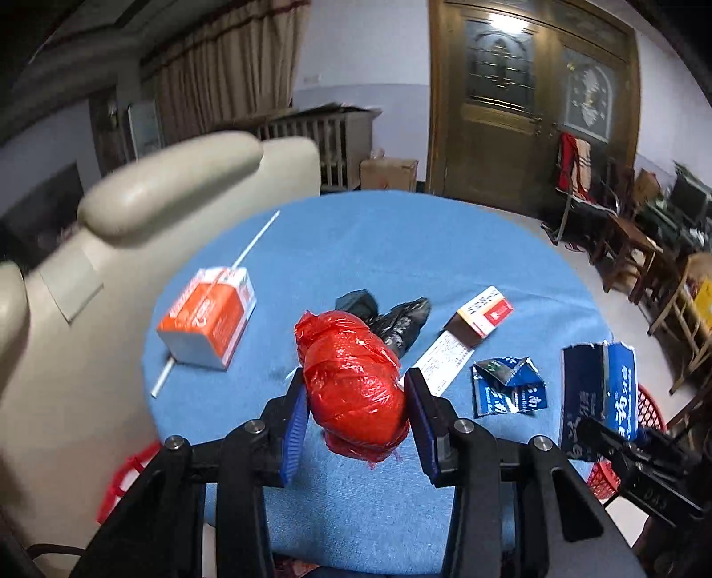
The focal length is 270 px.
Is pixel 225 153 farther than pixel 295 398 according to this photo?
Yes

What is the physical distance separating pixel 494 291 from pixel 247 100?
10.920ft

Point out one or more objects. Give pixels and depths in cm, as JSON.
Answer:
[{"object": "printed leaflet", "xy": [441, 363], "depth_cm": 29.9}, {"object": "white straw", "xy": [258, 238], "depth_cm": 58.8}, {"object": "torn blue foil packet", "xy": [507, 385], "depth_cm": 26.5}, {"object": "black plastic bag", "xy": [394, 323], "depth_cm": 31.1}]

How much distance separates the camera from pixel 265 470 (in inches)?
2.40

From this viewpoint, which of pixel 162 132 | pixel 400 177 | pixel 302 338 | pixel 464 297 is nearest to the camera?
pixel 302 338

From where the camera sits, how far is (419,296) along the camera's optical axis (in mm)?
417

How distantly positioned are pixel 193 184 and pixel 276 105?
2679 mm

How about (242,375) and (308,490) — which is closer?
(308,490)

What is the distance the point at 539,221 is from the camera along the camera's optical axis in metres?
2.20

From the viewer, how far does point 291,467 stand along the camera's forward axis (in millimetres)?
69

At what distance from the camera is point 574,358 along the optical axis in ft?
0.50

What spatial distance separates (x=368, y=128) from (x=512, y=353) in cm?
247.1

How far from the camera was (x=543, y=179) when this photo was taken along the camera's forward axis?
1986mm

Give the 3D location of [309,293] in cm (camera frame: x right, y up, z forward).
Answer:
(-7.3, 1.8, 43.0)

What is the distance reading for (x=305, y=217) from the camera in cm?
66.6

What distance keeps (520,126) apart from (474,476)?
2823mm

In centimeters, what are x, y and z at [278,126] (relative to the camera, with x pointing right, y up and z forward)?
(-63.7, 149.5, 187.5)

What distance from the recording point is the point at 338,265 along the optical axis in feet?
1.60
